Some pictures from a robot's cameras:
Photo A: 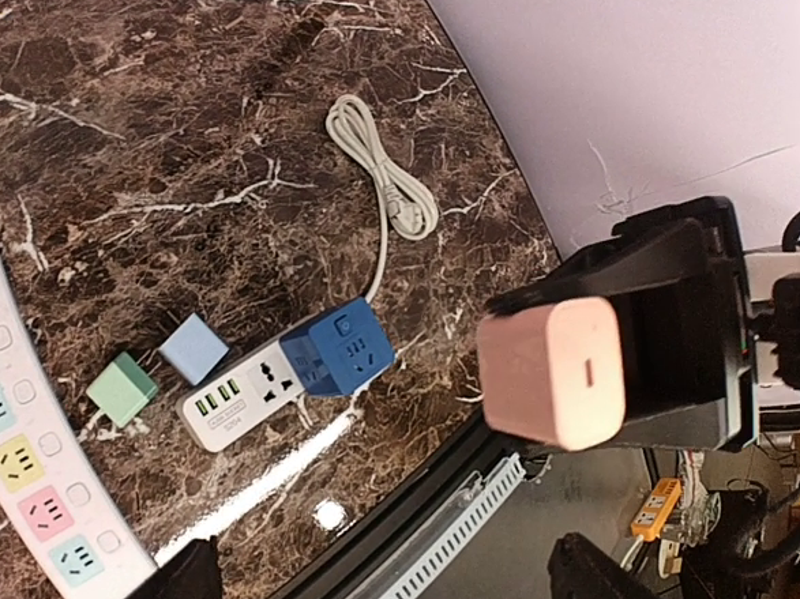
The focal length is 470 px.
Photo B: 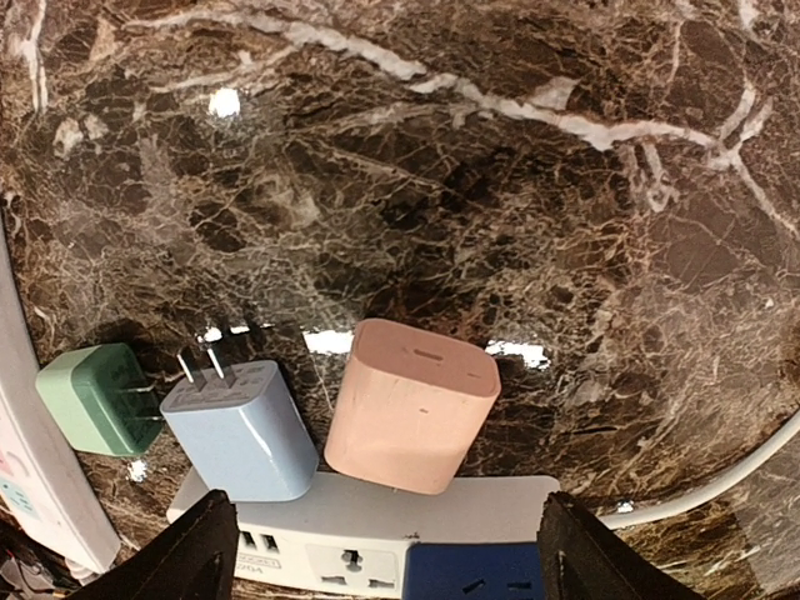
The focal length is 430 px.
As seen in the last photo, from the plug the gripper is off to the right.
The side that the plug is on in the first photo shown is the right.
